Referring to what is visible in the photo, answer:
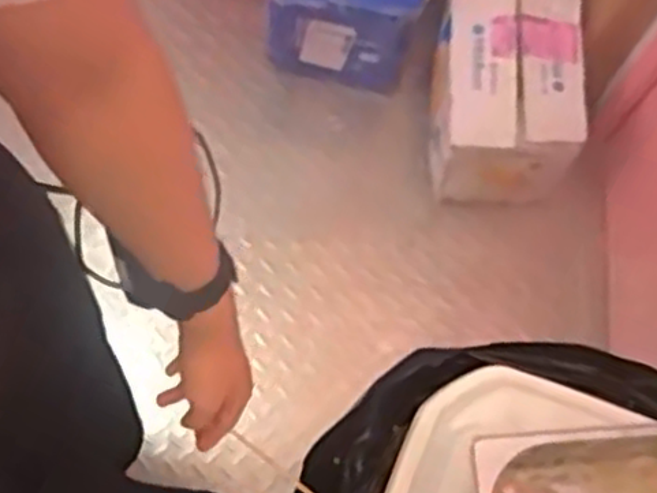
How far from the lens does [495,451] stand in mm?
711

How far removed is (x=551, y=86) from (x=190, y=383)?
0.947m

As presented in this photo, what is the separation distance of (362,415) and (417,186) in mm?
673

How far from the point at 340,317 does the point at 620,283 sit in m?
0.597

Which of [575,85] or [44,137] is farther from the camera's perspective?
[575,85]

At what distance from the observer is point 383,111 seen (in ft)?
5.308

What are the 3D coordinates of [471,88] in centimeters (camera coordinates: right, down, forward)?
(21.9, -23.9, 141.6)

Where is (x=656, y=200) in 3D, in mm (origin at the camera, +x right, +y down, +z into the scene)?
(591, -77, 1659)

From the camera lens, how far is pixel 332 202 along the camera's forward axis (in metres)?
1.586

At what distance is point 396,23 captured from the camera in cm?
140.0

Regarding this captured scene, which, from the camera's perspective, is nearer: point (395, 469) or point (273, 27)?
point (395, 469)

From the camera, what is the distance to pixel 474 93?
141.7cm

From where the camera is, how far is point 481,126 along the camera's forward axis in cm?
139.5

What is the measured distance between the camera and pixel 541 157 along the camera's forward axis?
137.0cm

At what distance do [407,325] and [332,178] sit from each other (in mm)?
315

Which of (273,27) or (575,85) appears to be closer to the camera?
(575,85)

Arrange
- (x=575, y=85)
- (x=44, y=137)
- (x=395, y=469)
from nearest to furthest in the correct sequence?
(x=44, y=137) → (x=395, y=469) → (x=575, y=85)

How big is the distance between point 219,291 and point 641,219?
1271 millimetres

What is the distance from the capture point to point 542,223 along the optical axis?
1.520 m

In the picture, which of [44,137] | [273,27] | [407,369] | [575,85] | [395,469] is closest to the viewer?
[44,137]

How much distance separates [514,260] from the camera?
5.005 feet

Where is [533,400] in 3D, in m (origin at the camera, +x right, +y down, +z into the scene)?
(0.199, 0.152, 0.860)

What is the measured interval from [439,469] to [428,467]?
0.038 feet
